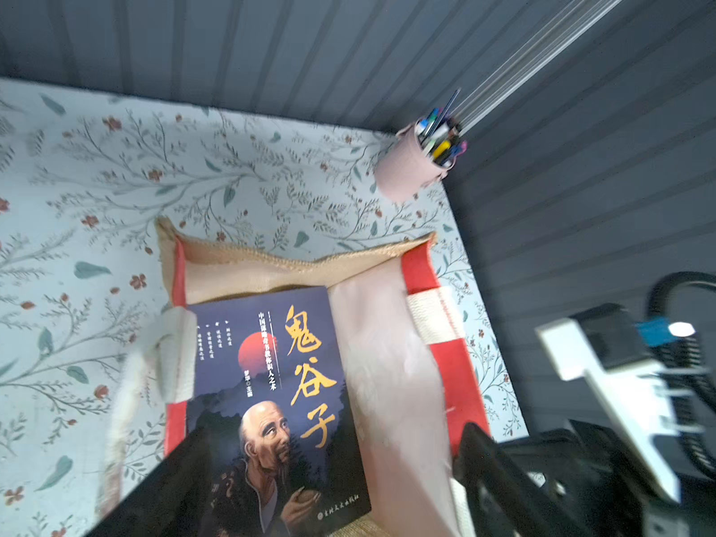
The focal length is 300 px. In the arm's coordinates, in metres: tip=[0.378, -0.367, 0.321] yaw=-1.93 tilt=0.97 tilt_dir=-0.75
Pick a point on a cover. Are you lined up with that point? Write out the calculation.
Cover: at (269, 405)
Where the gripper would land, going straight down: (222, 416)
Error right in the picture ~ 0.038 m
Error up in the picture ~ 0.008 m
Picture right, in the arm's axes = (cos(yaw), sin(yaw)) = (cos(-1.93), sin(-1.93)) = (-0.352, -0.936)
Picture up, in the arm's axes = (-sin(yaw), cos(yaw)) = (0.936, -0.352)
Move = error right * picture right + error up * picture up = 0.038 * (-0.352, -0.936) + 0.008 * (0.936, -0.352) = (-0.006, -0.038) m
Target = tip + move = (0.378, -0.367) + (-0.006, -0.038) = (0.372, -0.405) m
Distance to move = sqrt((-0.006)**2 + (-0.038)**2) = 0.038 m
Lined up (within 0.02 m)? 0.038 >= 0.02, so no
